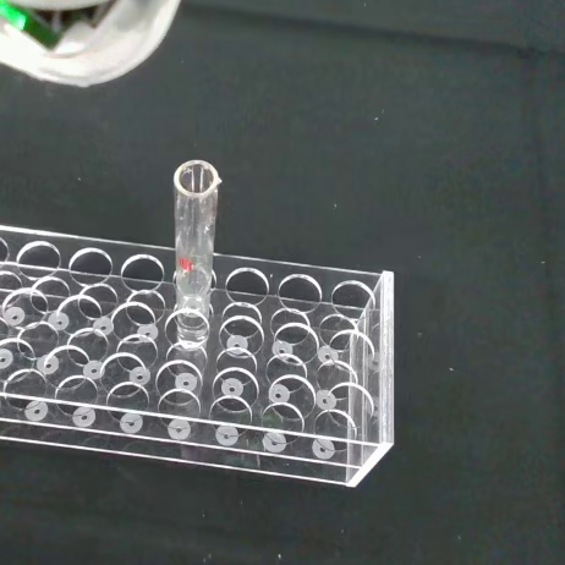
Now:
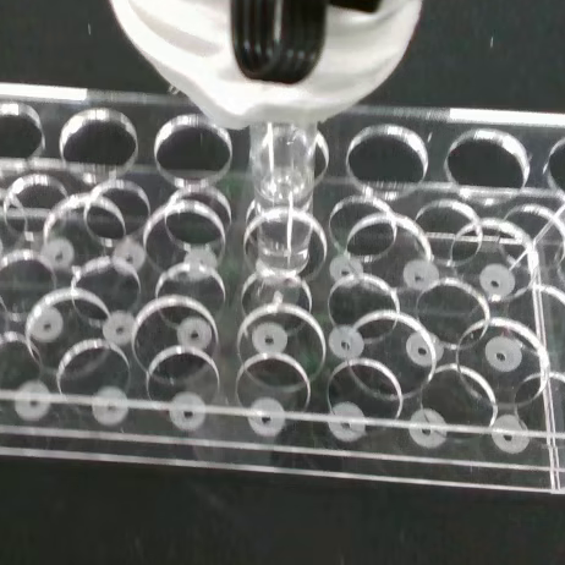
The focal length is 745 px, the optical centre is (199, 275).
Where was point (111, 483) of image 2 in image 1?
[80, 462]
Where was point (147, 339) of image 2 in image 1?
[110, 376]
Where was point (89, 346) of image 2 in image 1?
[74, 378]
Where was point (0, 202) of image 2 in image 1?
[29, 291]
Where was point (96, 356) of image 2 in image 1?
[77, 386]
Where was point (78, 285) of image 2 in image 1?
[72, 342]
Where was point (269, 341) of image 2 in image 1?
[186, 383]
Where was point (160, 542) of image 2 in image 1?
[106, 498]
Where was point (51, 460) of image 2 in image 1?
[45, 446]
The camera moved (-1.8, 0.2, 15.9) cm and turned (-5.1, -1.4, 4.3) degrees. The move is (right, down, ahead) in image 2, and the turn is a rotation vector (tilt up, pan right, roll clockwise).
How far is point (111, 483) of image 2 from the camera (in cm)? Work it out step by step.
In image 1: (80, 462)
Lens distortion: small
With the camera's turn undone = (80, 462) rotated by (5.1, 1.4, -4.3) degrees = (112, 400)
Shift in y = 400 - 483 = -83 px
Pixels from centre = 400 - 275 = 125 px
Depth = (focal length * move down - pixels from centre * move ahead) / shift = (745 * 0.2 - 125 * 15.9) / (-83) = (149 - 1987.5) / (-83) = -1838.5 / (-83) = 22.2 cm
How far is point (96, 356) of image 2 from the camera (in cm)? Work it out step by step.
In image 1: (77, 386)
Lens distortion: small
With the camera's turn undone = (77, 386) rotated by (5.1, 1.4, -4.3) degrees = (103, 327)
Shift in y = 327 - 356 = -29 px
Pixels from centre = 327 - 275 = 52 px
Depth = (focal length * move down - pixels from centre * move ahead) / shift = (745 * 0.2 - 52 * 15.9) / (-29) = (149 - 826.8) / (-29) = -677.8 / (-29) = 23.4 cm
